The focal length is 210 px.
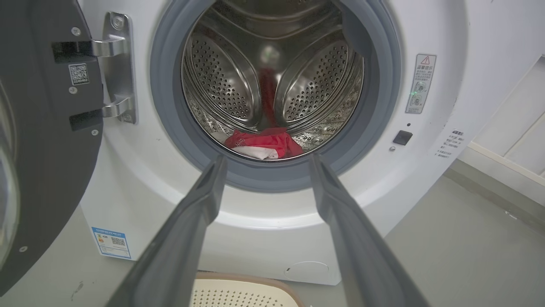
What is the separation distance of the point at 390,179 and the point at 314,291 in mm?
412

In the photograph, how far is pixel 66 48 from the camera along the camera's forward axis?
19.8 centimetres

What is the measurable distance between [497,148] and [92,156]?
6.922ft

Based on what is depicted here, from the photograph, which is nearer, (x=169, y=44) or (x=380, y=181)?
(x=169, y=44)

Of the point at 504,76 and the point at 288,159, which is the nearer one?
the point at 504,76

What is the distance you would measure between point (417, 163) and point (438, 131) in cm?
5.9

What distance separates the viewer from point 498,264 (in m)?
0.829

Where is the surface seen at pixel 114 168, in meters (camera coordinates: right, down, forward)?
(-0.254, 0.034, 0.335)

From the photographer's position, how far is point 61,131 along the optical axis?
0.714 feet

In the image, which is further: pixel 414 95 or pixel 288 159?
pixel 288 159

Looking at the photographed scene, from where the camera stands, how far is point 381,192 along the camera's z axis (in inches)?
14.63

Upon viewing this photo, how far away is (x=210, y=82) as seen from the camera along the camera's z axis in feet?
2.187

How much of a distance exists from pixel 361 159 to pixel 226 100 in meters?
0.490

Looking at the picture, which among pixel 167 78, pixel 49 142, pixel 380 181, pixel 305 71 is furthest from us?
pixel 305 71

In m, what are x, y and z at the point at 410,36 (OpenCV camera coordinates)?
(0.170, -0.136, 0.250)

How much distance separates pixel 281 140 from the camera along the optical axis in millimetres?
491

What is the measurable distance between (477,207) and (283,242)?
1.360 m

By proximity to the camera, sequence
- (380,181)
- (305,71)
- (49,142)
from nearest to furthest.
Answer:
(49,142) → (380,181) → (305,71)

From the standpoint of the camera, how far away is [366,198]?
0.386m

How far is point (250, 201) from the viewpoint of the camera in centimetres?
40.7

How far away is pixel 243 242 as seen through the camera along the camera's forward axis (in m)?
0.447

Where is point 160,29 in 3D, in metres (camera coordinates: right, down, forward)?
(-0.132, -0.141, 0.246)

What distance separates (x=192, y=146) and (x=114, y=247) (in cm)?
34.7
